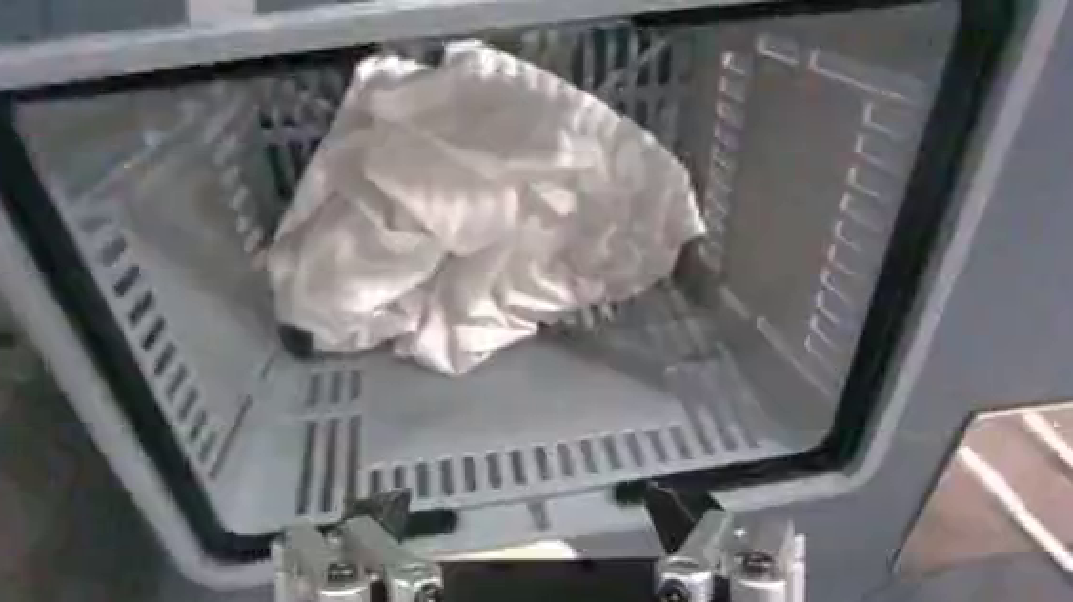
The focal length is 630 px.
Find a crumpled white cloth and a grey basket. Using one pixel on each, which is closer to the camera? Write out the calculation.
Crumpled white cloth: at (469, 200), depth ≈ 43.9 cm
Grey basket: at (124, 324), depth ≈ 32.5 cm
Compare the depths: 32.5 < 43.9
Answer: grey basket
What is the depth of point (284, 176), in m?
0.49
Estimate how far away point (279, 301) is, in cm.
47.7
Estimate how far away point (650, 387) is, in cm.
48.3
